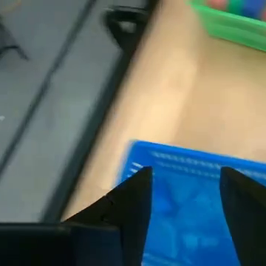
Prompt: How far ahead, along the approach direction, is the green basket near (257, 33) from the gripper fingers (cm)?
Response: 20.1 cm.

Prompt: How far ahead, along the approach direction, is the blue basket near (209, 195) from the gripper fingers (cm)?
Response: 11.9 cm.

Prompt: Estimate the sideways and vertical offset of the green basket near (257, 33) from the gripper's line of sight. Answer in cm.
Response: Right: 9.7 cm and up: 7.2 cm.

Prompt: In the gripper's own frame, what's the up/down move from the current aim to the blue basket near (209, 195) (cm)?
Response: Down: 9.0 cm.

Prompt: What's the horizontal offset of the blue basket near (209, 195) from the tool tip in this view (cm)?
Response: Right: 3.8 cm.

